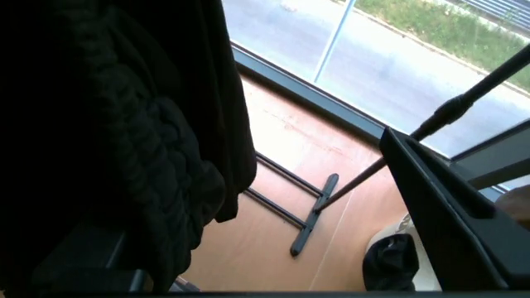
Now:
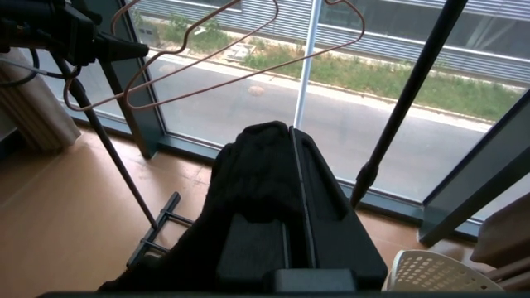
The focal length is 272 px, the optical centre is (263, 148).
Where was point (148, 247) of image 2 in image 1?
hidden
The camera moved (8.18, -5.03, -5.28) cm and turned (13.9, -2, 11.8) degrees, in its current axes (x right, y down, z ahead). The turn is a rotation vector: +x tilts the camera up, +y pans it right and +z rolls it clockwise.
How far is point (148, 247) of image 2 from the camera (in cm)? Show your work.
Match in image 1: hidden, so can't triangulate
Depth by eye ~ 124.5 cm
